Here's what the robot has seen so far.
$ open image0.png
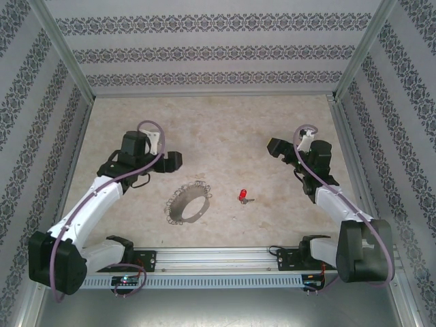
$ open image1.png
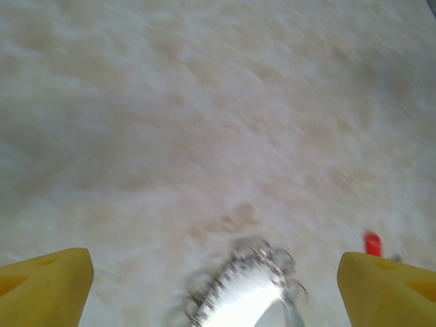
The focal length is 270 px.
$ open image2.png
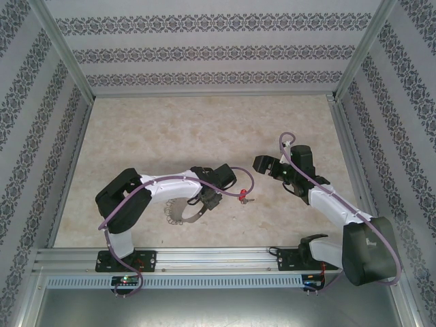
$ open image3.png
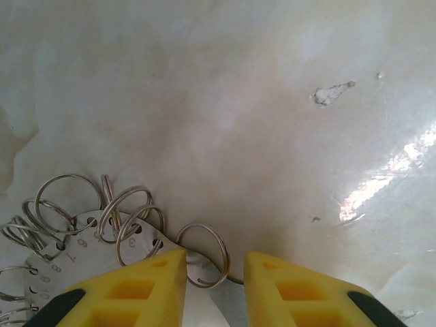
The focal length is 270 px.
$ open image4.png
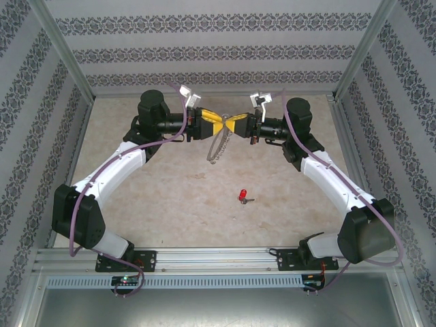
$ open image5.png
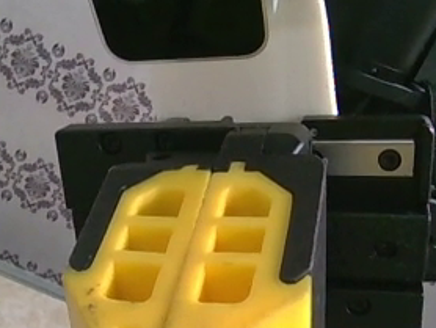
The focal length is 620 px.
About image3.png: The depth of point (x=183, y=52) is 0.085 m.
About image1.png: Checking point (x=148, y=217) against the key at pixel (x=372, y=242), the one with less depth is point (x=148, y=217).
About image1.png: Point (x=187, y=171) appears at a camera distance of 0.280 m.
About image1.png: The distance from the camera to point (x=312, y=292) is 0.287 m.
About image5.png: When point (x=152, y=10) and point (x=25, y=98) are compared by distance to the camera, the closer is point (x=152, y=10).
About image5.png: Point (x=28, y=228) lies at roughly 0.746 m from the camera.
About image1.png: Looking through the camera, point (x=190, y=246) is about 0.258 m away.
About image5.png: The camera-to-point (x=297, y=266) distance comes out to 0.116 m.
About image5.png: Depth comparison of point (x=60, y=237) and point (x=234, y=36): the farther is point (x=60, y=237).
